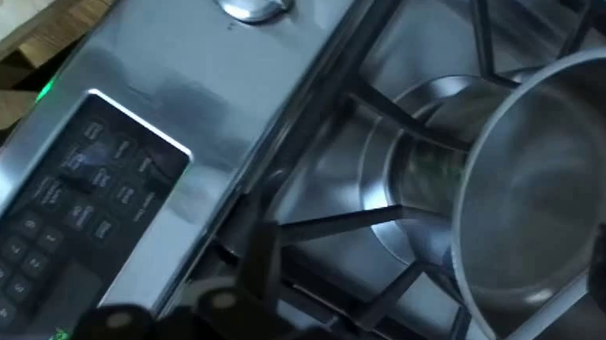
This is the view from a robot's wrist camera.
Checking: how far is point (x=224, y=160) from my camera right now? Reply in plain English. Point (x=224, y=160) is at a depth of 37.7 centimeters.
From the camera, how far is point (x=171, y=104)? Reply in plain English. In this image, the depth of point (x=171, y=104) is roughly 38.5 centimeters.
Does point (x=120, y=60) sit beyond the 17 centimeters mark from the camera? yes
Point (x=552, y=107) or point (x=412, y=52), farther from camera? Reply in plain English. Comparing how far point (x=552, y=107) and point (x=412, y=52) are from the camera, the farther is point (x=412, y=52).
